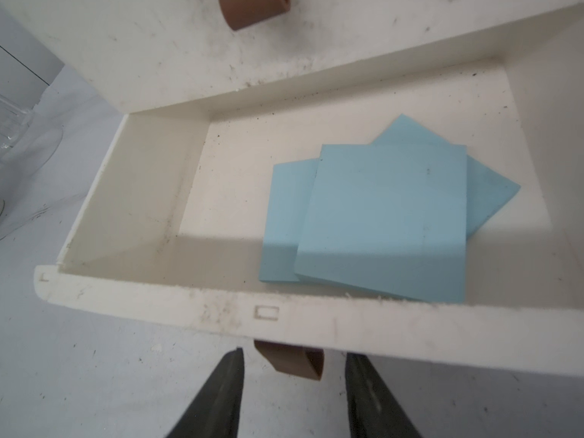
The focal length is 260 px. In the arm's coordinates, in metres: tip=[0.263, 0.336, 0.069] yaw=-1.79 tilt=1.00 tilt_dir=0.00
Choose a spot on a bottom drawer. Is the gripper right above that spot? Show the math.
Bottom drawer: at (214, 310)
Spot straight below the gripper: (325, 366)
Offset right in the image ≈ -0.022 m
Offset up in the image ≈ 0.016 m
Image right, in the arm's axes = (cos(yaw), sin(yaw)) = (cos(-1.79), sin(-1.79)) = (-0.217, -0.976)
Image up, in the arm's axes = (-sin(yaw), cos(yaw)) = (0.976, -0.217)
Move = offset right × image right + offset up × image up = -0.022 × (-0.217, -0.976) + 0.016 × (0.976, -0.217) = (0.020, 0.018) m
Target = tip + move = (0.263, 0.336) + (0.020, 0.018) = (0.283, 0.354) m
Distance to move = √(0.020² + 0.018²) = 0.027 m
Lined up (within 0.02 m)? 0.027 ≥ 0.02, so no
